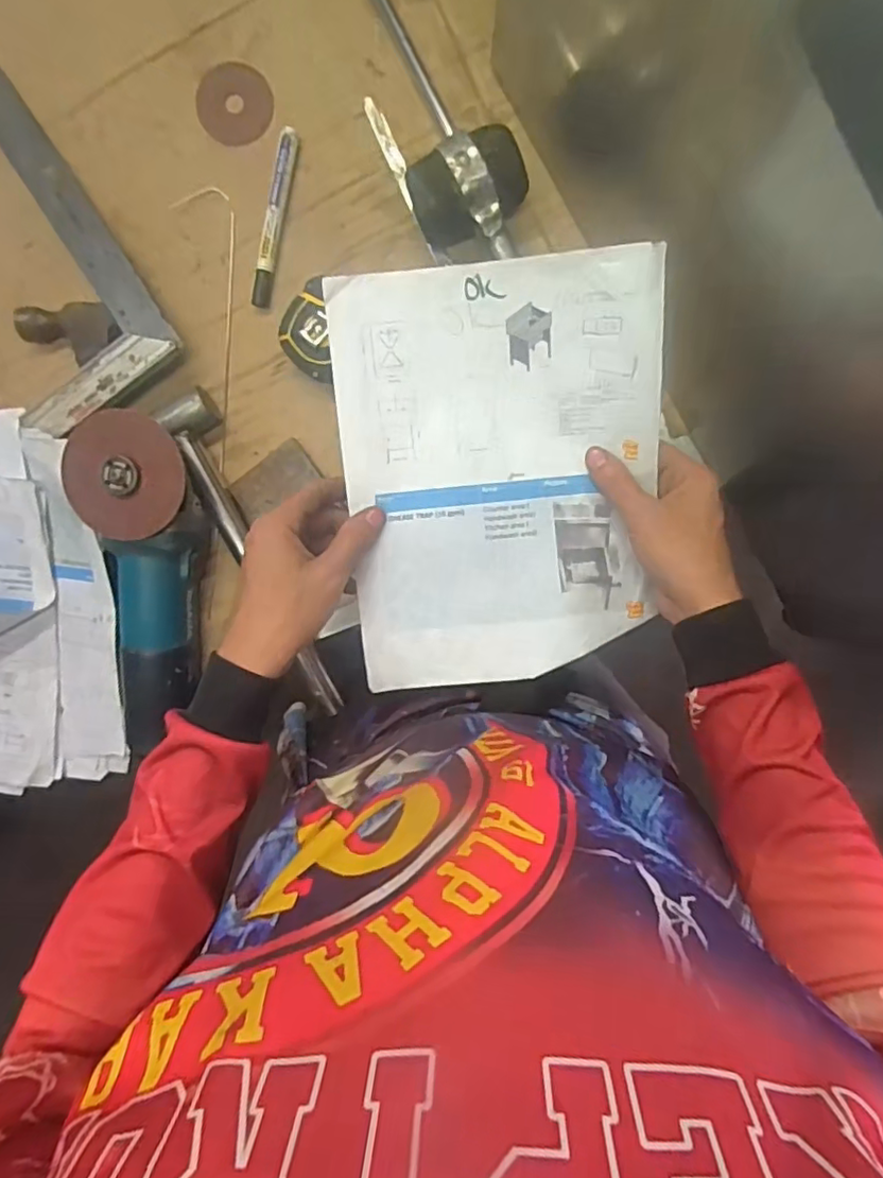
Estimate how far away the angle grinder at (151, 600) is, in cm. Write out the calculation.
Opposite edges: (110, 408), (184, 707)
Physical span across the view ≈ 26.1 cm
Apparent span = √((184 - 110)² + (707 - 408)²) = 308 px
Focal length ≈ 620 px
Depth = focal length × physical span / apparent span = 620 × 26.1 / 308 = 52.5 cm
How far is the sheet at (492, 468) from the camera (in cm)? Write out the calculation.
Opposite edges: (492, 262), (492, 682)
Physical span across the view ≈ 27.9 cm
Apparent span = 682 - 262 = 420 px
Depth = focal length × physical span / apparent span = 620 × 27.9 / 420 = 41.2 cm
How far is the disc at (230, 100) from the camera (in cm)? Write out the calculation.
Opposite edges: (234, 61), (234, 148)
Physical span across the view ≈ 7.3 cm
Apparent span = 148 - 61 = 87 px
Depth = focal length × physical span / apparent span = 620 × 7.3 / 87 = 52.0 cm
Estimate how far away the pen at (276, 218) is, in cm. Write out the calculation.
Opposite edges: (292, 128), (258, 309)
Physical span across the view ≈ 15.5 cm
Apparent span = √((292 - 258)² + (309 - 128)²) = 184 px
Depth = focal length × physical span / apparent span = 620 × 15.5 / 184 = 52.2 cm
